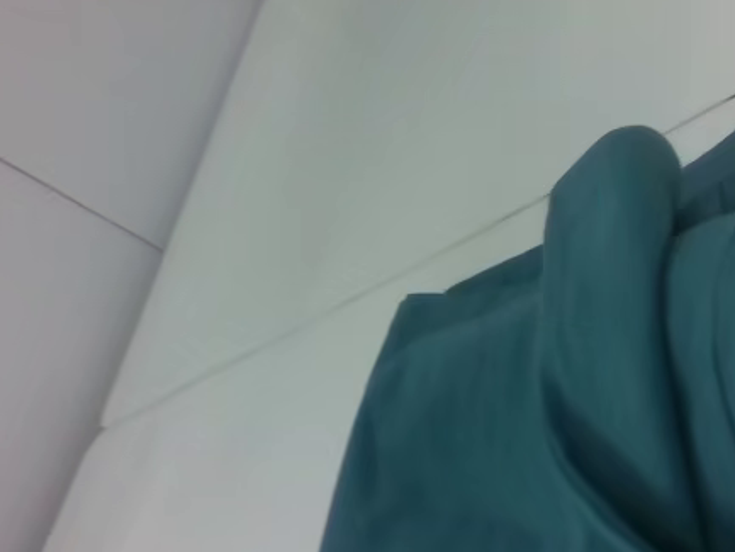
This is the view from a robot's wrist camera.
In this image, the depth of point (x=611, y=479) is roughly 32.8 centimeters.
The image puts point (x=136, y=126) at a depth of 109.7 centimeters.
The distance from the camera to point (x=111, y=177) is 106.8 centimeters.
From where the picture was taken, point (x=666, y=342) is about 33.6 centimeters away.
